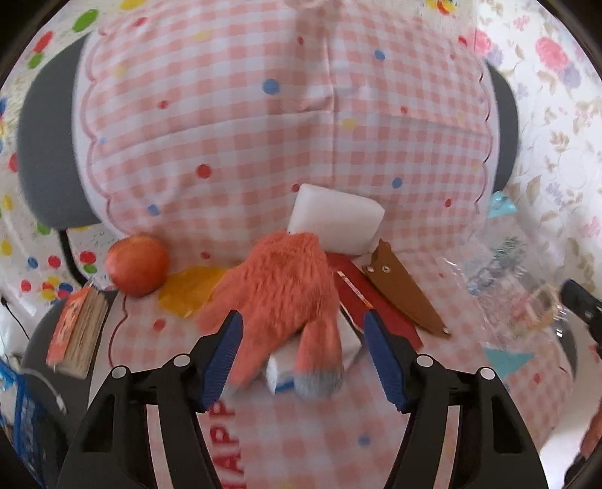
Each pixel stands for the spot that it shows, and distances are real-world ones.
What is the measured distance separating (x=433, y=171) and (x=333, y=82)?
0.178 meters

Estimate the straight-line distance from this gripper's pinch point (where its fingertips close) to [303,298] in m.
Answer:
0.023

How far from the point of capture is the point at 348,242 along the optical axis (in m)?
0.272

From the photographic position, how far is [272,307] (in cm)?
15.4

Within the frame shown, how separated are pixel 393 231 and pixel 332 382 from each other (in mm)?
247

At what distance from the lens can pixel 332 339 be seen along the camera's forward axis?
0.137m

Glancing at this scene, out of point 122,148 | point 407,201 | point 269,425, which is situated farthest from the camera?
point 407,201

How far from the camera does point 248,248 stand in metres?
0.263

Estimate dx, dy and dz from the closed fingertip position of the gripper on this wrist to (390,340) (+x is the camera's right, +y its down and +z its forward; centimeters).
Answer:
(3.4, -0.2, -4.8)

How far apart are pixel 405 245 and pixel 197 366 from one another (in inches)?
12.55

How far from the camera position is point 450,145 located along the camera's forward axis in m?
0.243

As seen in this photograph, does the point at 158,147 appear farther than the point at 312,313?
Yes

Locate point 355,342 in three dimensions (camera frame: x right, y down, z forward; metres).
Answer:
(0.036, 0.059, 0.151)

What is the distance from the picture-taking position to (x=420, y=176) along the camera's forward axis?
0.265m

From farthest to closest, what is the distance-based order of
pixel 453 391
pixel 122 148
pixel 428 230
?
pixel 428 230
pixel 122 148
pixel 453 391

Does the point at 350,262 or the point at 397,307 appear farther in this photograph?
the point at 350,262

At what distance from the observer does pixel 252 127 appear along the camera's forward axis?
0.592 ft

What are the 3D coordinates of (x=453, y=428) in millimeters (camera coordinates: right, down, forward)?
(127, 144, 123)

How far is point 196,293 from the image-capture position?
0.230 metres

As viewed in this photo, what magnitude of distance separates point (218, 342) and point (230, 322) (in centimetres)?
1.4

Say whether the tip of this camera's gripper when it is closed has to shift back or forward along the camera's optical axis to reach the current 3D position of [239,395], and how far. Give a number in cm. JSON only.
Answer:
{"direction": "forward", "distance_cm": 2.0}

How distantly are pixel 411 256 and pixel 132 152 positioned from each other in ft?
1.198

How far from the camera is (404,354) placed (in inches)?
2.94

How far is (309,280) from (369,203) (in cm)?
14.4

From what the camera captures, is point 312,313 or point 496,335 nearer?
point 312,313

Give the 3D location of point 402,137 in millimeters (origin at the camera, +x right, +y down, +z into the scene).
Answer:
(114, -138, 226)

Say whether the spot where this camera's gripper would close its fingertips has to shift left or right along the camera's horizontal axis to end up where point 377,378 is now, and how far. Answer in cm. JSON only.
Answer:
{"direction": "right", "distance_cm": 6.0}
